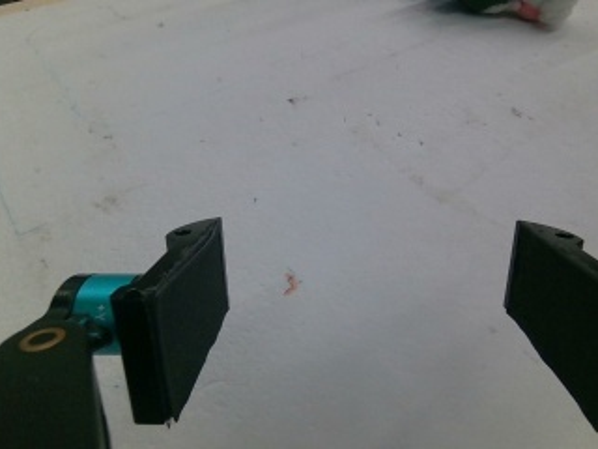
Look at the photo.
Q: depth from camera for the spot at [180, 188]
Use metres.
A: 0.226
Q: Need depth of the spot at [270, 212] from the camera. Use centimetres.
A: 21.2
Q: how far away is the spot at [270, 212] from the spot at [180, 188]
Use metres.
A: 0.053
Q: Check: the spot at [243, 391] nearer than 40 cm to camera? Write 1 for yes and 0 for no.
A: 1
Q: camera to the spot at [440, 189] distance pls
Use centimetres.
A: 22.0
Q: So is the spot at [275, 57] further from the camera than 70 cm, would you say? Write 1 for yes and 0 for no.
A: 0
